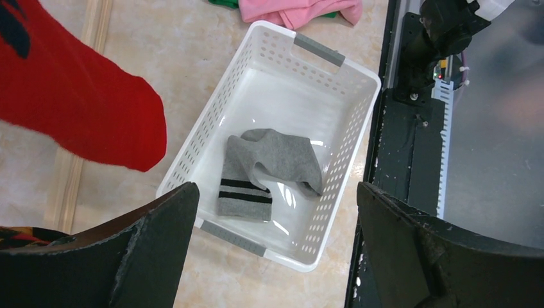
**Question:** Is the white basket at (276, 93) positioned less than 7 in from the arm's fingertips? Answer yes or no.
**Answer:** no

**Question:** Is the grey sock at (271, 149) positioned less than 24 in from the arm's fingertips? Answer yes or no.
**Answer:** yes

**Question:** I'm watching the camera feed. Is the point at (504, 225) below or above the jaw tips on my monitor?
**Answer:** below

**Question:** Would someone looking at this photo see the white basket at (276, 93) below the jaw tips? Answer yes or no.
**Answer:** no

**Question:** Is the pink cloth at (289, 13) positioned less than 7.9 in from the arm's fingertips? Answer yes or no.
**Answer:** no

